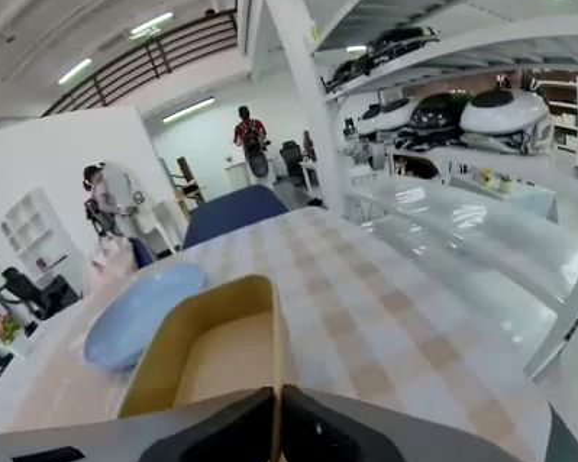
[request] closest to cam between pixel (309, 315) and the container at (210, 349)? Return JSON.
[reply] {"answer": "container at (210, 349)"}
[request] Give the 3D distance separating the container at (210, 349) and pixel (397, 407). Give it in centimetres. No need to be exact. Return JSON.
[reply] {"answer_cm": 15}
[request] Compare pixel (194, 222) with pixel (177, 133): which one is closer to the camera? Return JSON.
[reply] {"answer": "pixel (194, 222)"}
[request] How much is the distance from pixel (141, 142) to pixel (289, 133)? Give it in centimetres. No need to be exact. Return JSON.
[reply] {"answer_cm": 361}
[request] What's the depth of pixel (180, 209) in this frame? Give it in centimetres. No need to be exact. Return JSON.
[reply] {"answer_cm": 283}
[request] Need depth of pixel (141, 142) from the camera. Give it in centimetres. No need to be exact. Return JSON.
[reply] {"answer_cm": 247}
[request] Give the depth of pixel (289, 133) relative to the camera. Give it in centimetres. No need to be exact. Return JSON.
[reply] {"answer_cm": 534}
